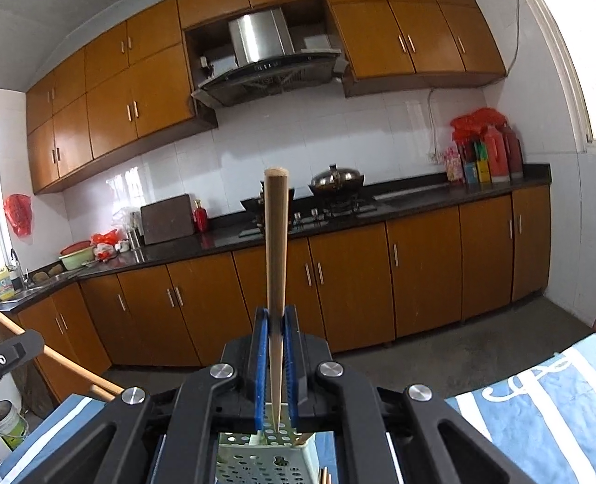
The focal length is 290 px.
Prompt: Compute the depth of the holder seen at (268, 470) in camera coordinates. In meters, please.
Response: Close to 0.243 m.

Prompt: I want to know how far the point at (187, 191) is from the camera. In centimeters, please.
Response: Depth: 193.6 cm.

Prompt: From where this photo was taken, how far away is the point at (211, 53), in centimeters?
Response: Roughly 169.2 cm.

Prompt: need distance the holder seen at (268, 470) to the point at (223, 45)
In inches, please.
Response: They're about 89.5 in apart.

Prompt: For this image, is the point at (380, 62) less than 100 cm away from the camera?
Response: no

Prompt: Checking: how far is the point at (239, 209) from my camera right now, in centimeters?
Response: It's about 194.3 cm away.

